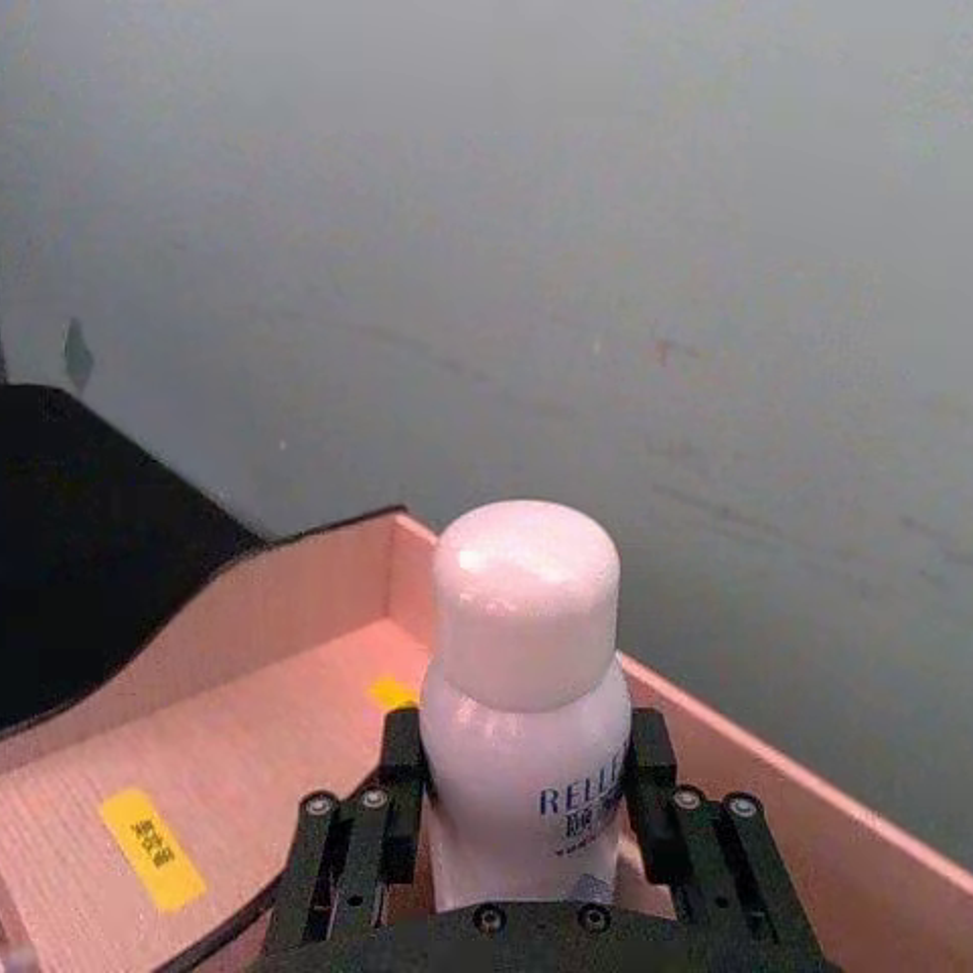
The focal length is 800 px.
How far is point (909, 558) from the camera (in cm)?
27.9
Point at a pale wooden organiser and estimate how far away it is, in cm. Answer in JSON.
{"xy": [250, 609], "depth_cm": 31.0}
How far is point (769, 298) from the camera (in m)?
0.288
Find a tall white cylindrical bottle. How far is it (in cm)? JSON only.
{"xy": [524, 751], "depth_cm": 13.4}
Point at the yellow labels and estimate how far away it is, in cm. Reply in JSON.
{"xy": [151, 848], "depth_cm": 24.4}
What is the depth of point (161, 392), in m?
0.652
